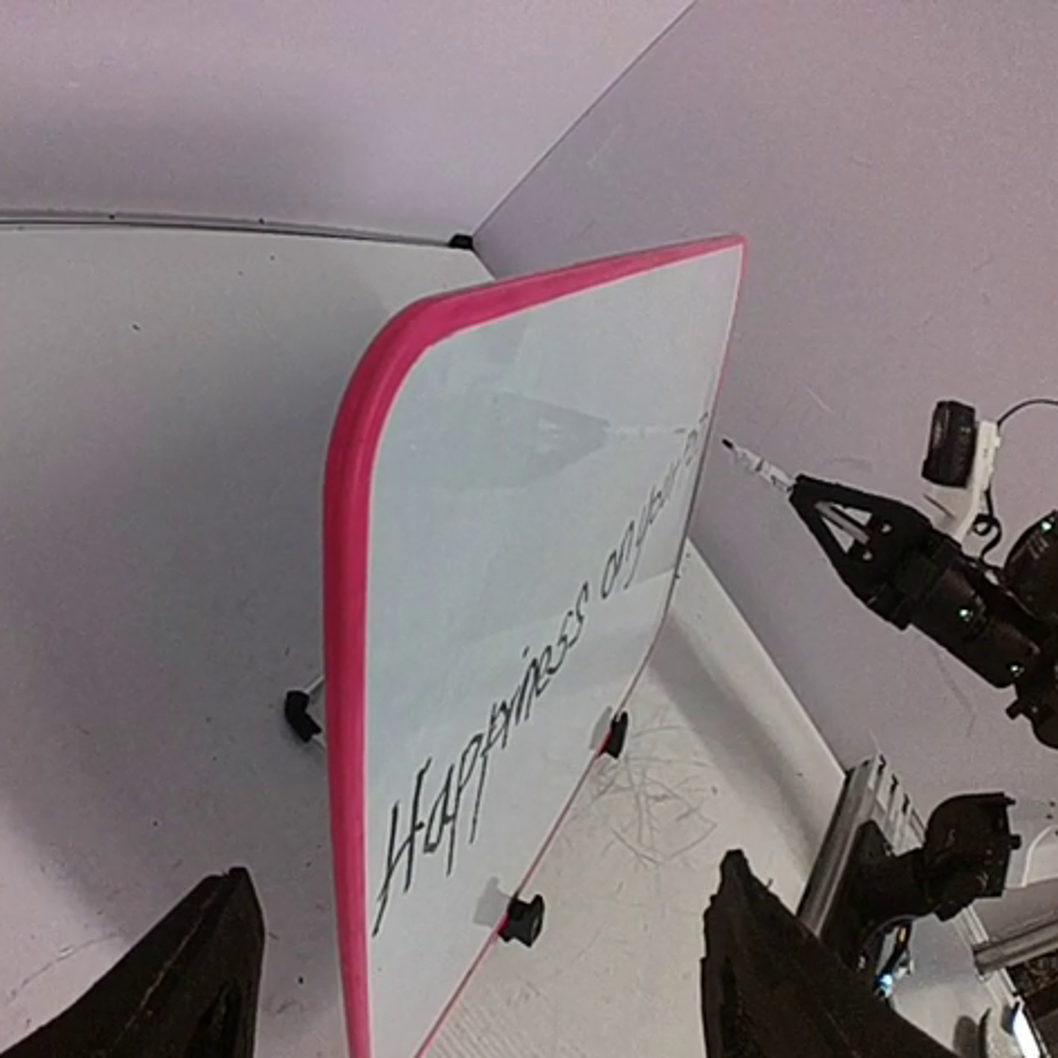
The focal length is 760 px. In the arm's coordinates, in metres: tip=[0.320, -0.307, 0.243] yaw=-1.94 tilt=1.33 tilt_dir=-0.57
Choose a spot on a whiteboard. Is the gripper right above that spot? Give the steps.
Whiteboard: pixel (523, 420)
Spot straight below the gripper: (100, 1021)
Gap right in the image ≈ 0.002 m
Gap up in the image ≈ 0.101 m
Image right, in the arm's axes = (cos(yaw), sin(yaw)) = (cos(-1.94), sin(-1.94)) = (-0.361, -0.933)
Image up, in the arm's axes = (-sin(yaw), cos(yaw)) = (0.933, -0.361)
Move = gap right × image right + gap up × image up = 0.002 × (-0.361, -0.933) + 0.101 × (0.933, -0.361) = (0.094, -0.038) m
Target = tip + move = (0.320, -0.307) + (0.094, -0.038) = (0.414, -0.345) m
Distance to move = √(0.094² + (-0.038)²) = 0.101 m
Lined up (within 0.02 m)? 0.101 ≥ 0.02, so no
